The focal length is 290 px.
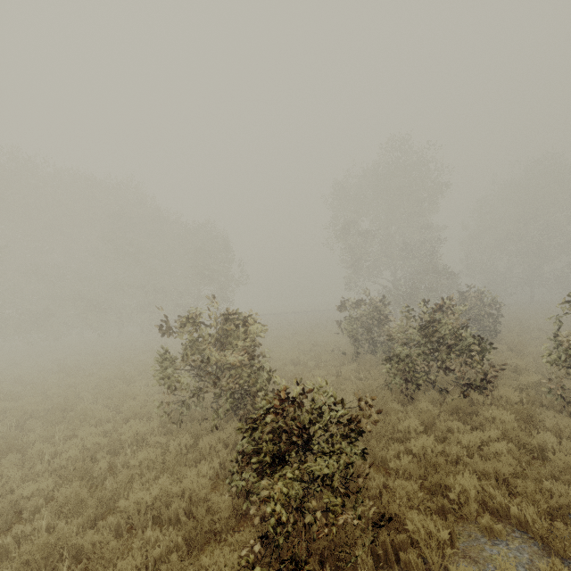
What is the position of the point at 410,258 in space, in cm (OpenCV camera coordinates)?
(1134, -246, 2583)

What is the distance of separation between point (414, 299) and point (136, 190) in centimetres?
3112

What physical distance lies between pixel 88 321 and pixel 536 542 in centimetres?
2812

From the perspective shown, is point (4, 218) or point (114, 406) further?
point (4, 218)

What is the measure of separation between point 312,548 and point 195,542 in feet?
6.15

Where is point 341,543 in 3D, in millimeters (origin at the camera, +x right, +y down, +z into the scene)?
(779, 3610, 3990)

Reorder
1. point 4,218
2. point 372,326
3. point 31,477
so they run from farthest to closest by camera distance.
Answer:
point 4,218 → point 372,326 → point 31,477

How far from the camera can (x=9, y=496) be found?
5.25 m

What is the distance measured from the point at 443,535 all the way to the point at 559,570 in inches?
51.0

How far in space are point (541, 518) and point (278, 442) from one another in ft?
13.1

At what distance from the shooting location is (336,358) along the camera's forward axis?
14.9 meters

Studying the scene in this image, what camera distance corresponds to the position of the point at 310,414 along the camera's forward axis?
14.7 ft

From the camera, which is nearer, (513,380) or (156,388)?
(513,380)

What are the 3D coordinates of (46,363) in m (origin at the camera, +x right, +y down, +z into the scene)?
(-15.86, 5.19, 18.97)

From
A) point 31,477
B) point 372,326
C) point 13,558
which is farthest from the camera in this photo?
point 372,326

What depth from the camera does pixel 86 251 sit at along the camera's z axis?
28.1 metres

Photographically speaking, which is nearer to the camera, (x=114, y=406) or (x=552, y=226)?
(x=114, y=406)

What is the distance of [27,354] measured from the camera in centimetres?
2155

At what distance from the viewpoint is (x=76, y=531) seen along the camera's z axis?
4676 millimetres

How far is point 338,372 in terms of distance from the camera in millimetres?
13289

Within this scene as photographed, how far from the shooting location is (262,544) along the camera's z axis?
12.8 feet
